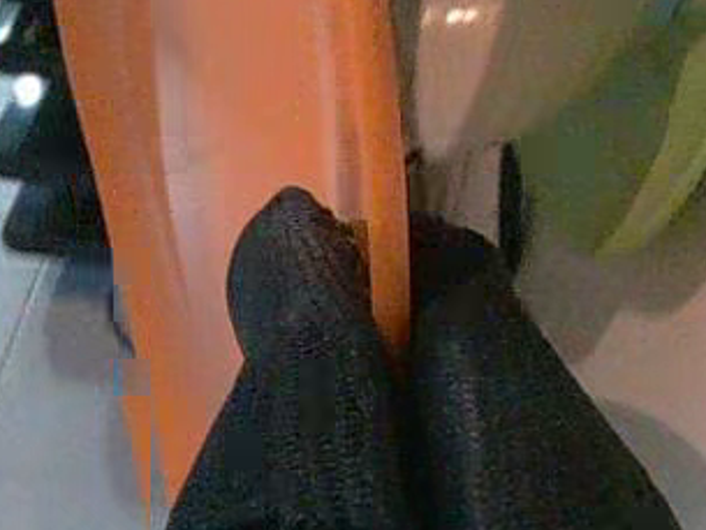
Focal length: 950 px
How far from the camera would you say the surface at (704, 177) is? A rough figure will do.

It's about 26 centimeters away.

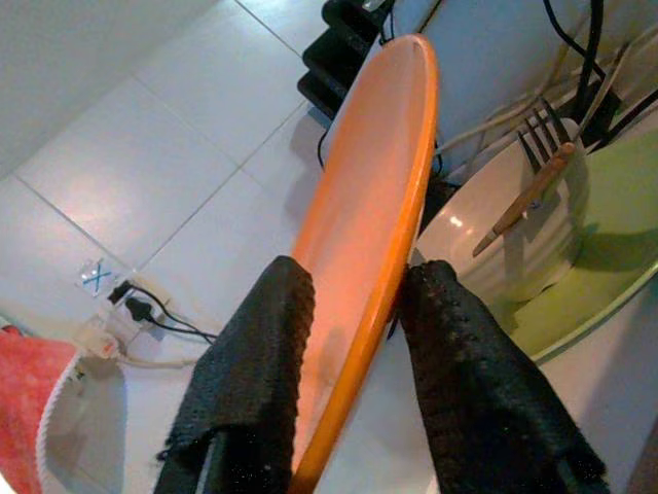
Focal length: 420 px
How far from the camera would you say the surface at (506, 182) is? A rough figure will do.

It's about 33 centimeters away.

